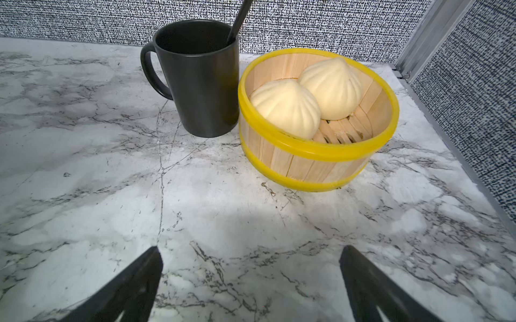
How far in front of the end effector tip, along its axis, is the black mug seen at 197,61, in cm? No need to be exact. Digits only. 11
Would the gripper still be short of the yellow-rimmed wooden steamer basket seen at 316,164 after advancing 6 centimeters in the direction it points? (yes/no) Yes
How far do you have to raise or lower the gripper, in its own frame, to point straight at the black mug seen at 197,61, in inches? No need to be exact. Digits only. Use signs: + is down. -3
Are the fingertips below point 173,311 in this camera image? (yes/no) No
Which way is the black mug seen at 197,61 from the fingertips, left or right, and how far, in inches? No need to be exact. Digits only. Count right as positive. -2
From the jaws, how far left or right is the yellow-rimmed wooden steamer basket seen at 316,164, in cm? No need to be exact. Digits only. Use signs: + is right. 5
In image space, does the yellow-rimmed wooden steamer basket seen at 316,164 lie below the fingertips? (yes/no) No
